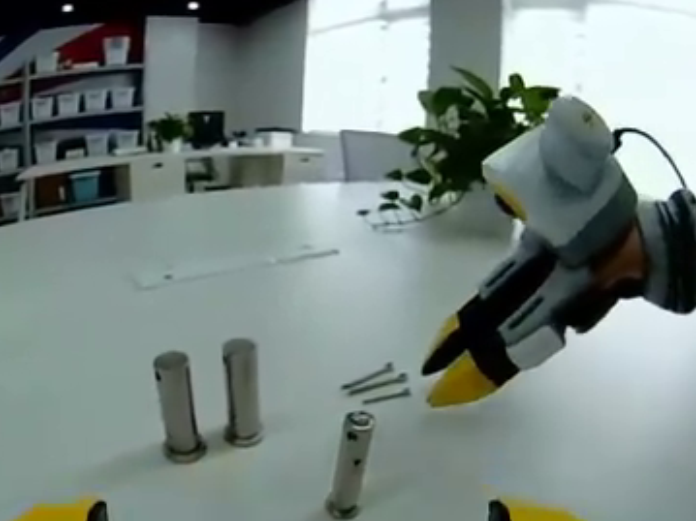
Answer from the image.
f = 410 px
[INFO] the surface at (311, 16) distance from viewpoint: 4278 mm.
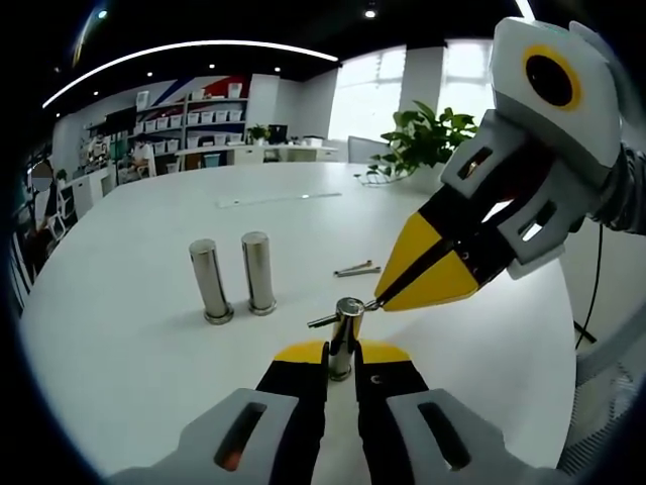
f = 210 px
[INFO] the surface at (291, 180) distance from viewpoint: 618 mm.
